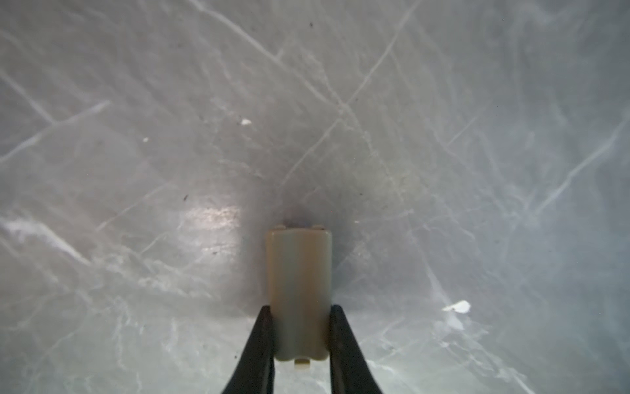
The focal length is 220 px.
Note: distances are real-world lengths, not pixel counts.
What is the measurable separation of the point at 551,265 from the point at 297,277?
0.122 metres

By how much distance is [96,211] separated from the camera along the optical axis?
0.086 m

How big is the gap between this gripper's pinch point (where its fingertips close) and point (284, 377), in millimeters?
49

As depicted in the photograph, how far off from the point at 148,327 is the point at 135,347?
0.046ft

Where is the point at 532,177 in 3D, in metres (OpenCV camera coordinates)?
(0.093, -0.005, 0.091)

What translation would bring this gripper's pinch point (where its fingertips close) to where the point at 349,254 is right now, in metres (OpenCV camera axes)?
(0.020, -0.024, 0.003)

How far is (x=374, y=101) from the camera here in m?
0.080

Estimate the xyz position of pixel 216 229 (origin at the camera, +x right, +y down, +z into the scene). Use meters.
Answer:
(-0.037, 0.015, 0.091)

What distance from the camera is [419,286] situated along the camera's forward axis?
0.343 feet

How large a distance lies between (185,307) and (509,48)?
0.160 metres

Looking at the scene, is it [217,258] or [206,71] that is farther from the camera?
[217,258]

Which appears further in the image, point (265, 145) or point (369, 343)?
point (369, 343)

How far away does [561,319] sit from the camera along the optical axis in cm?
11.6

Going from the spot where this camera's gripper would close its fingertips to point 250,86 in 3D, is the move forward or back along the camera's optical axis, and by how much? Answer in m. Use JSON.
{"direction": "back", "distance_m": 0.018}

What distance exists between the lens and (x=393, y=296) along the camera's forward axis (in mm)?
106

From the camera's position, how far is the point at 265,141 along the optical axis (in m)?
0.082

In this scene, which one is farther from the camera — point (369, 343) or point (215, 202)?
point (369, 343)

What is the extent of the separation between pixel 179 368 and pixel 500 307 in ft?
0.540

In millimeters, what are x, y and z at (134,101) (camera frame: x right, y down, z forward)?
(-59, -29, 75)

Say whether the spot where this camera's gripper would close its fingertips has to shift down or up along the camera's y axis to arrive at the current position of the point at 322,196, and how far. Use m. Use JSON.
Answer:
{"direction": "up", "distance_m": 0.049}

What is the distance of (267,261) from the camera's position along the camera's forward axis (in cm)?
8.8

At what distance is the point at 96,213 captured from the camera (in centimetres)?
8.6

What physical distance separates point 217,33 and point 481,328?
171 millimetres

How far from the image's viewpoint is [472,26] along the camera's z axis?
0.074 meters

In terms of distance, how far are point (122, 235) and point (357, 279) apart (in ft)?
0.330
